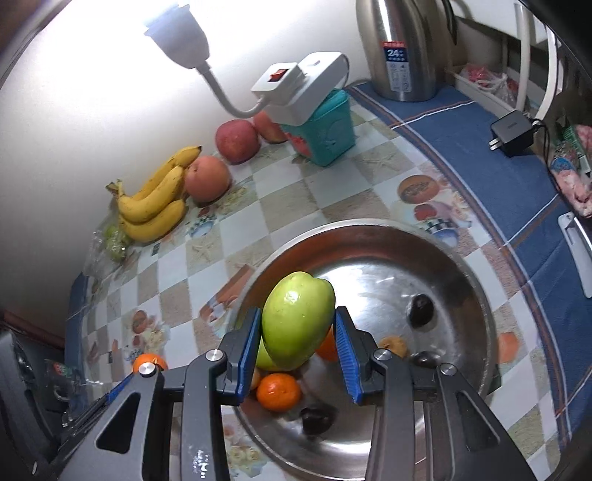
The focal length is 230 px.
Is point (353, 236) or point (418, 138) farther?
point (418, 138)

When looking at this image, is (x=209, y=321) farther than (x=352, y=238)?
Yes

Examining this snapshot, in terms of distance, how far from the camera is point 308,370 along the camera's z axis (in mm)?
193

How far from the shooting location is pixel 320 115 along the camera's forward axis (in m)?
0.22

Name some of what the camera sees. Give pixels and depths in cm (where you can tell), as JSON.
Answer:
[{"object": "black charger", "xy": [513, 131]}, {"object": "steel thermos", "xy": [403, 44]}, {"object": "green fruit", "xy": [297, 324], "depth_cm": 10.2}, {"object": "teal box", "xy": [321, 130], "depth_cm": 23.4}, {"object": "steel bowl", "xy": [466, 274], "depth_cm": 14.5}]

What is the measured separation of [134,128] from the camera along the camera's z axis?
30.9cm

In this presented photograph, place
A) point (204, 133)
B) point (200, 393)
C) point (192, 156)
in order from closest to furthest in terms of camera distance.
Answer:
1. point (200, 393)
2. point (192, 156)
3. point (204, 133)

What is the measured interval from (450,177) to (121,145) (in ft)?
1.86

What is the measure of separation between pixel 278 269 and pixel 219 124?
1.062 ft

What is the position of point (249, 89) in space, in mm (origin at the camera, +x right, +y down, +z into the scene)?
(-81, -299, 327)

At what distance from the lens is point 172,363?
0.25 meters

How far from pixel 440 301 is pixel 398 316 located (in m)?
0.04

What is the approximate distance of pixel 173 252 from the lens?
1.072 ft

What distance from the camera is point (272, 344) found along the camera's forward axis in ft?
0.35

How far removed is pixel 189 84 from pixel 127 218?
0.27 m

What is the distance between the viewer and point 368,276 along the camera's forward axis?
20.8cm

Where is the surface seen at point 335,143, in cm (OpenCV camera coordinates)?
(5.1, -14.0, 25.9)

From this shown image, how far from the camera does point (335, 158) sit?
0.28 m
